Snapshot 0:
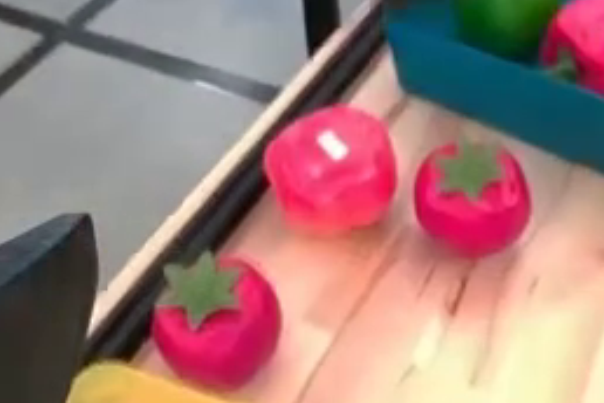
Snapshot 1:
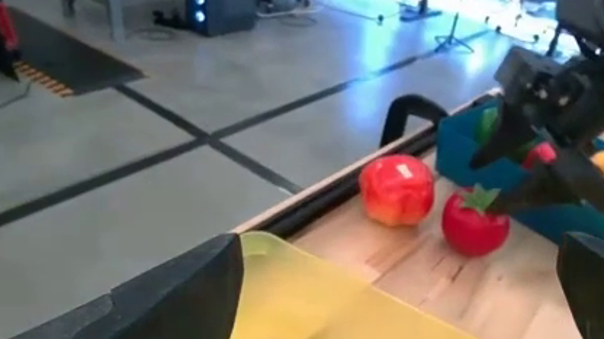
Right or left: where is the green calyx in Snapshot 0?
left
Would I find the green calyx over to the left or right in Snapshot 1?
right
